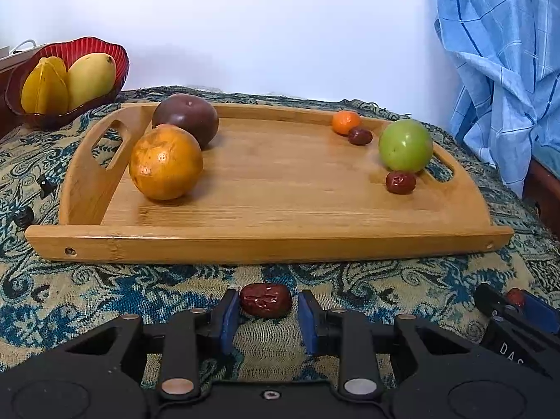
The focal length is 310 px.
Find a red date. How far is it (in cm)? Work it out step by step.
Pixel: (262, 300)
Edges: (265, 283), (265, 318)
Size in the image = 318 - 283 = 35 px
True size ≈ 1.8 cm
Depth = focal length * true size / size in the image = 310 * 1.8 / 35 = 15.9 cm
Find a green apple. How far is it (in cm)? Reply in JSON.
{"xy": [405, 143], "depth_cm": 28.1}
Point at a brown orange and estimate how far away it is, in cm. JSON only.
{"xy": [167, 158], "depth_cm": 19.2}
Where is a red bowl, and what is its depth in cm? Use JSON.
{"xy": [79, 48], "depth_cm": 42.7}
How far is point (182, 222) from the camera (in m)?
0.205
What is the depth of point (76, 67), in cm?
34.0
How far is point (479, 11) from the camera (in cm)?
48.2
